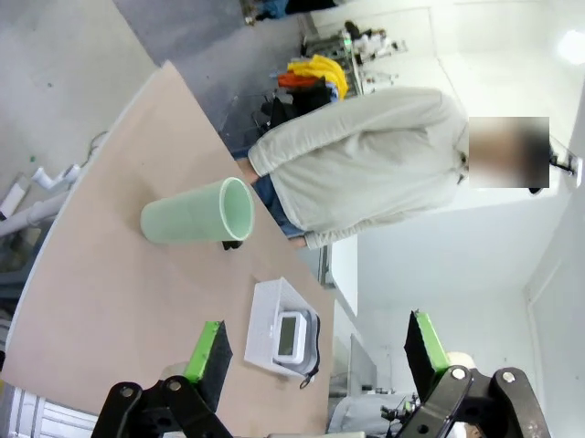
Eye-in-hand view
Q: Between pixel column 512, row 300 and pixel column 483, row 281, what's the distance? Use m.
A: 0.43m.
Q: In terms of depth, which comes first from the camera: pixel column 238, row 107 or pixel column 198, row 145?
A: Pixel column 198, row 145.
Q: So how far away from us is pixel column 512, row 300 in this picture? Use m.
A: 2.92m.
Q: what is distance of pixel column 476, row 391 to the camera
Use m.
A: 0.09m.
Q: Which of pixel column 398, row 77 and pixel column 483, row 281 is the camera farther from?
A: Pixel column 398, row 77.
